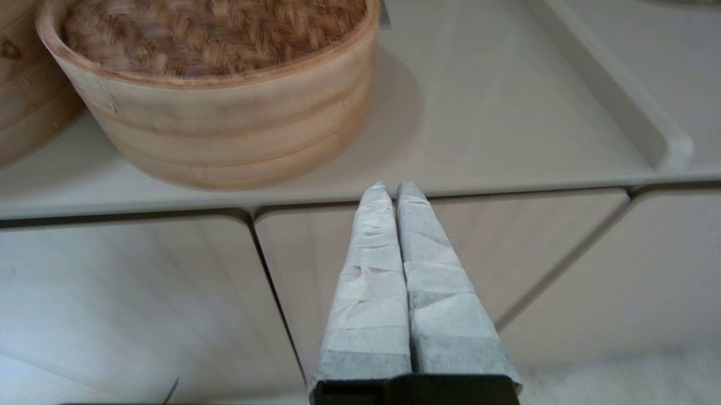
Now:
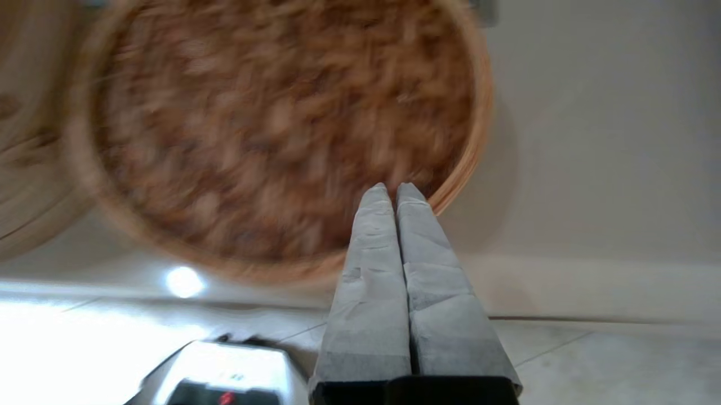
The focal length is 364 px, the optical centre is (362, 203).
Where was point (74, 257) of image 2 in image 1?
[28, 188]
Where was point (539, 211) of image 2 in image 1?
[453, 135]
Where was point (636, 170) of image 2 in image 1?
[520, 106]
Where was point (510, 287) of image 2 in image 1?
[440, 185]
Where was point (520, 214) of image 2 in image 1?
[438, 137]
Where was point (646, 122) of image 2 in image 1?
[519, 79]
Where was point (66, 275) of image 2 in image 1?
[16, 203]
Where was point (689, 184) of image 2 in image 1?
[560, 111]
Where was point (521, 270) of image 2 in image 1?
[447, 173]
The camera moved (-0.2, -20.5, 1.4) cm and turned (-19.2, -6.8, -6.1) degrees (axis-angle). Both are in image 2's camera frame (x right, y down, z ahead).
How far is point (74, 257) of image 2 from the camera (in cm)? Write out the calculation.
Same point in image 1: (28, 188)
Lens distortion: small
Without the rotation = (28, 188) rotated by (19.2, 6.8, 6.1) degrees = (86, 33)
Shift in y = 33 - 257 = -224 px
Pixels from centre = 33 - 203 = -170 px
Depth = (focal length * move down - pixels from centre * move ahead) / shift = (364 * (-20.5) - (-170) * 1.4) / (-224) = (-7462 - (-238)) / (-224) = -7224 / (-224) = 32.2 cm
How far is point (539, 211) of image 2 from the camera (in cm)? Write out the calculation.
Same point in image 1: (453, 135)
Lens distortion: small
Without the rotation = (453, 135) rotated by (19.2, 6.8, 6.1) degrees = (532, 4)
Shift in y = 4 - 211 = -207 px
Pixels from centre = 4 - 203 = -199 px
Depth = (focal length * move down - pixels from centre * move ahead) / shift = (364 * (-20.5) - (-199) * 1.4) / (-207) = (-7462 - (-278.6)) / (-207) = -7183.4 / (-207) = 34.7 cm
